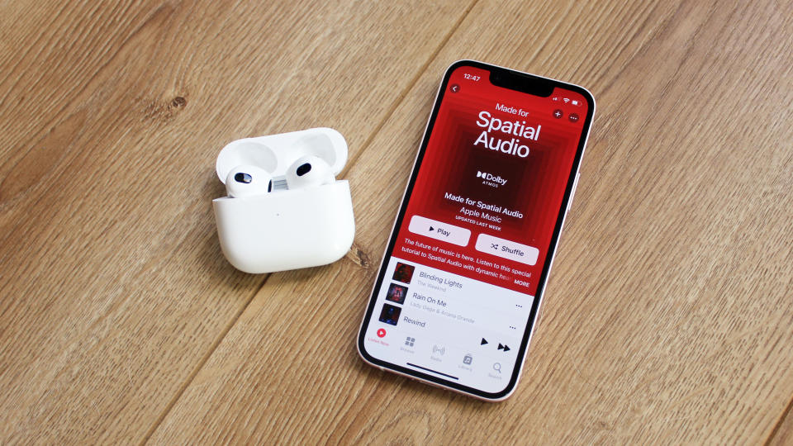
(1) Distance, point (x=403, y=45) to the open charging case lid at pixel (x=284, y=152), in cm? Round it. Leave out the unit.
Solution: 7
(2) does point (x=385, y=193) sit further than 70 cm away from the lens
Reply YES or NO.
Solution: NO.
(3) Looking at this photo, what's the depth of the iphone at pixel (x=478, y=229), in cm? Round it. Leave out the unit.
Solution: 42
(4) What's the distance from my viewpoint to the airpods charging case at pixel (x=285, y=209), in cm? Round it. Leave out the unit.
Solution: 40
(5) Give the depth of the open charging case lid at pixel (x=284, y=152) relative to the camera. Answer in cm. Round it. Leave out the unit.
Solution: 42
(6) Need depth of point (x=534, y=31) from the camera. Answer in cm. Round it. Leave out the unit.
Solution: 44
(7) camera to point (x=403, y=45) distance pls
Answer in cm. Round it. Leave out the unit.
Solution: 44
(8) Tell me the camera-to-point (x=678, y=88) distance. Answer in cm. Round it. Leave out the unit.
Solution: 43
